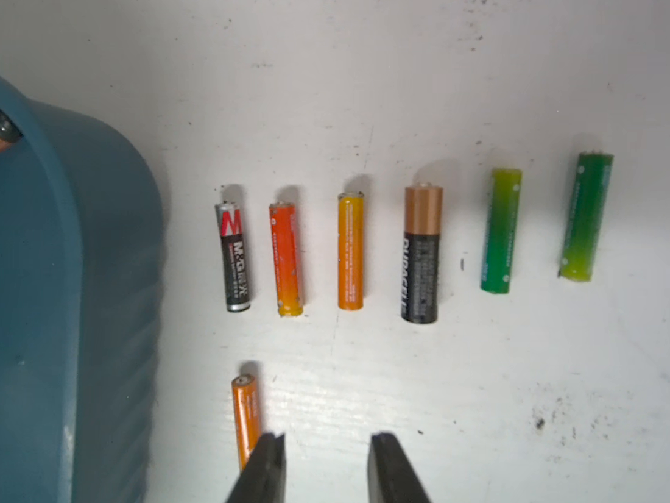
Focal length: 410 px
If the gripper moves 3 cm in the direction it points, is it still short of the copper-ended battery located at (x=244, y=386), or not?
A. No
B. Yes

B

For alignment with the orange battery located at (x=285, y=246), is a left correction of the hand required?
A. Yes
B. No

A

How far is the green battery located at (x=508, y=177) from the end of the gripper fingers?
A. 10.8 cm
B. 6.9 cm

A

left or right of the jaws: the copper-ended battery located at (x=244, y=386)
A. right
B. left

B

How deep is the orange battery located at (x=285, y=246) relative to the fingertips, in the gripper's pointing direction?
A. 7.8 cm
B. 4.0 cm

A

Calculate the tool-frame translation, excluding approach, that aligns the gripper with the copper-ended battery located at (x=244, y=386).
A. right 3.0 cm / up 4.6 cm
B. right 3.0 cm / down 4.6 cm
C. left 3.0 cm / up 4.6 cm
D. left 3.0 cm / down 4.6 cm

D

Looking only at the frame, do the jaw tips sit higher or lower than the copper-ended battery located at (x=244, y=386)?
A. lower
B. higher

A

